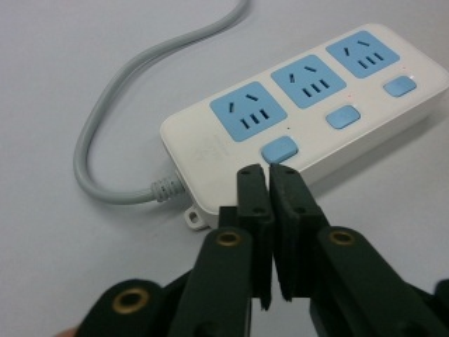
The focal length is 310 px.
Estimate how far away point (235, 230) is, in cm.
7.3
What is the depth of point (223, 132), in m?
0.168
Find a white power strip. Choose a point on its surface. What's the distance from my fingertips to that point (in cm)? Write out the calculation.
Where the fingertips would meet: pixel (267, 189), depth ≈ 11.4 cm
White power strip: pixel (310, 113), depth ≈ 17.1 cm
Forward = object depth - fingertip depth = 17.1 - 11.4 = 5.7 cm
Right of the fingertips ≈ 2.9 cm
Down from the fingertips ≈ -3.9 cm
Distance = √(forward² + right² + down²) = √(5.7² + 2.9² + (-3.9)²) = 7.5 cm
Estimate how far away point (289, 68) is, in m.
0.189
